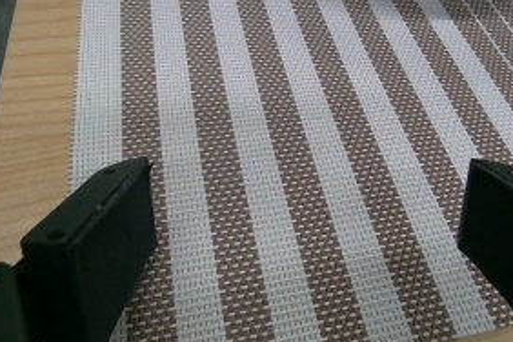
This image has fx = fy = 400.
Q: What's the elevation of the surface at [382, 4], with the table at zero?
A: It's 0 mm up.
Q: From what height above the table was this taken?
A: It's 102 mm up.
